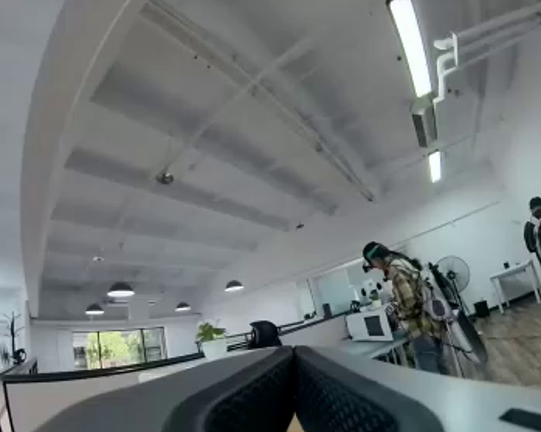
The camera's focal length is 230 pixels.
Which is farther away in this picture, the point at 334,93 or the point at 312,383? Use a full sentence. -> When the point at 334,93 and the point at 312,383 are compared by camera distance, the farther is the point at 334,93.
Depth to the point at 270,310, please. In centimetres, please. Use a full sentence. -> Measured from the camera, the point at 270,310 is 614 centimetres away.
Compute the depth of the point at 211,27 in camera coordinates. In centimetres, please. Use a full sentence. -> Seen from the camera, the point at 211,27 lies at a depth of 176 centimetres.
